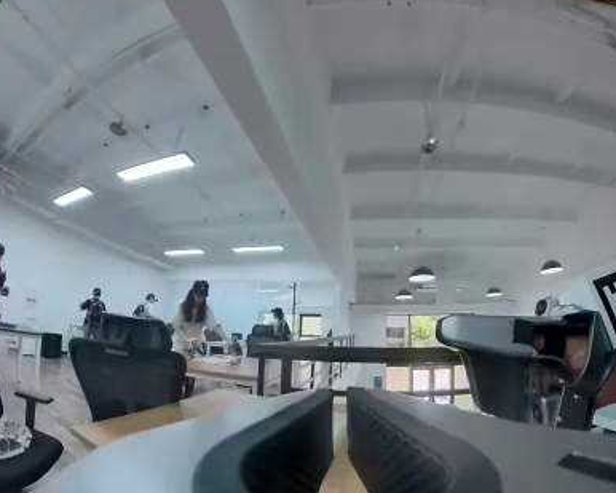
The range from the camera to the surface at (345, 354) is 1162mm.
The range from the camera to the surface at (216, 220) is 6071mm.
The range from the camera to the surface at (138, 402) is 770mm.
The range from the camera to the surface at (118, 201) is 4949mm.
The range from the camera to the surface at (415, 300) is 6679mm.
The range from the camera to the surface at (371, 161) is 3883mm.
